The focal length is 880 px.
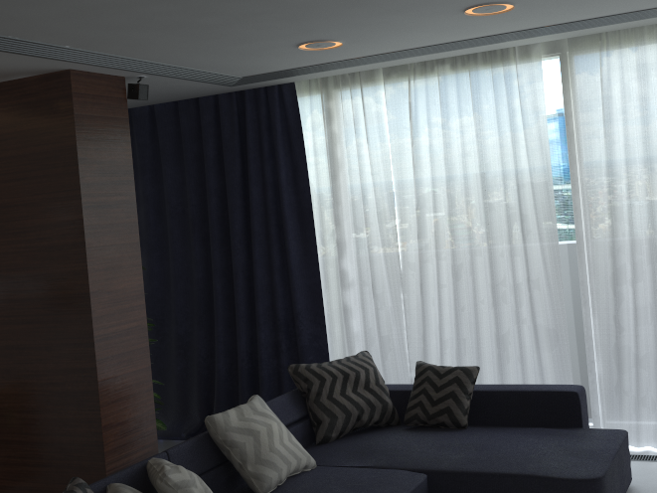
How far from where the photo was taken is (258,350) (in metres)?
6.45

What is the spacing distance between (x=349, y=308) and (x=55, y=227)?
81.9 inches

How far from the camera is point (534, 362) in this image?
18.5ft

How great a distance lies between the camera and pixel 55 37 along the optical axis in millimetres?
4173

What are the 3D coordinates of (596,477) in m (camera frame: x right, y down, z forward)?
(1.24, 1.07, 4.04)

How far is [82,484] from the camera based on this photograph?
11.6 ft

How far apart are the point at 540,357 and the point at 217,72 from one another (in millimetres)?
2723

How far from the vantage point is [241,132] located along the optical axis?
648cm

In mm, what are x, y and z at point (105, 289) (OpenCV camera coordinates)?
(-1273, 244, 5168)

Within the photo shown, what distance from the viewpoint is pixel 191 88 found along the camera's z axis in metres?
6.11

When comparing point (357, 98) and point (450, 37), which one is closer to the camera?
point (450, 37)

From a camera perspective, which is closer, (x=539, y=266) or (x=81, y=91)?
(x=81, y=91)

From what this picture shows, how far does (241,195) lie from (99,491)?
3.11 m

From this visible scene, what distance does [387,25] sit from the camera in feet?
14.6

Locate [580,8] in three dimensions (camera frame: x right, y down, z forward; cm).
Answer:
(130, -123, 440)

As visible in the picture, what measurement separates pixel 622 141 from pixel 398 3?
1.98m

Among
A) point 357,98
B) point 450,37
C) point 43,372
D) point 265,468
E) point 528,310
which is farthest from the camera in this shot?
point 357,98

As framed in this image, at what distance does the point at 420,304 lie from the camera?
5.96 m

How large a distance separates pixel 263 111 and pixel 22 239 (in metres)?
1.93

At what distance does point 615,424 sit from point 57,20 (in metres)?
3.91

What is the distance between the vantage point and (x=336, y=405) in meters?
5.09

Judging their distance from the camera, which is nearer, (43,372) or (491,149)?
(43,372)

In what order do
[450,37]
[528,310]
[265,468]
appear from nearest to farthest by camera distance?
[265,468] < [450,37] < [528,310]
